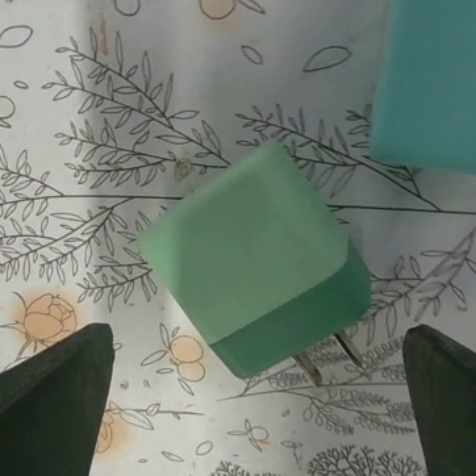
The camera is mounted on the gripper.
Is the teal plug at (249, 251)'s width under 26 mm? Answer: No.
